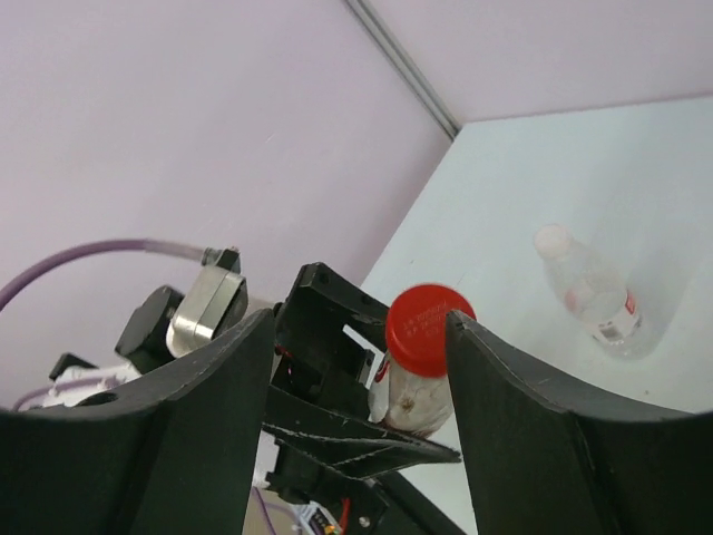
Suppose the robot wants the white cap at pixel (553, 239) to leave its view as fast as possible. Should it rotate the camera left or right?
left
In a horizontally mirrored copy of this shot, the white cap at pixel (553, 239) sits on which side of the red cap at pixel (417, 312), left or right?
left
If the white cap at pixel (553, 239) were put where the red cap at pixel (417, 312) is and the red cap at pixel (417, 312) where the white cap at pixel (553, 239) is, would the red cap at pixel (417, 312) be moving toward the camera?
no
